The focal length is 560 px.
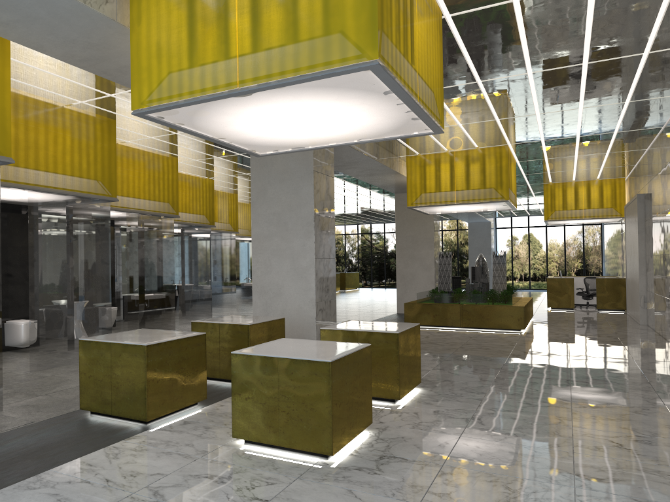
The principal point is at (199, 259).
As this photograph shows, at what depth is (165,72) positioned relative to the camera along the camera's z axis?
264 inches

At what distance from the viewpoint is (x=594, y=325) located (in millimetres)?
19481

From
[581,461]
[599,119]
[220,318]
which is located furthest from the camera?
[599,119]

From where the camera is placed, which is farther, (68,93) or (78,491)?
(68,93)

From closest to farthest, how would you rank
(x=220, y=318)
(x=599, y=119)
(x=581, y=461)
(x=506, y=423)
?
(x=581, y=461) < (x=506, y=423) < (x=220, y=318) < (x=599, y=119)

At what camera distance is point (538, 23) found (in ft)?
28.2

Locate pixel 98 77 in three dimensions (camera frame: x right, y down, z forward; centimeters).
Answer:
(-194, -353, 1083)

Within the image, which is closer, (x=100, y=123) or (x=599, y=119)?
(x=100, y=123)

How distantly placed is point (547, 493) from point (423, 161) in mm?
15203

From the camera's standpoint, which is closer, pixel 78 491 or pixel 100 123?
pixel 78 491

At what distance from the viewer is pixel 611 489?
17.8ft

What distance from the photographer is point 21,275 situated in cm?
1524

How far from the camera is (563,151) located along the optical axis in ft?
60.8

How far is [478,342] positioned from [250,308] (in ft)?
46.8

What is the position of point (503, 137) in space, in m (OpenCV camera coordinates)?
(8.95, -3.59, 16.41)

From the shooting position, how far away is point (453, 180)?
18341mm

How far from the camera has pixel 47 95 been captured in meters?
11.9

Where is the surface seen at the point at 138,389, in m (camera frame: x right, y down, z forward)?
(-0.85, 1.79, 7.69)

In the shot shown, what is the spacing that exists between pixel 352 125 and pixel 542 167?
58.4 feet

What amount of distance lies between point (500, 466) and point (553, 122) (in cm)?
1207

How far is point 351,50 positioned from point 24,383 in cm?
840

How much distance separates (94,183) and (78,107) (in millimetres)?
1771

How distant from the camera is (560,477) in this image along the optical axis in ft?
18.9
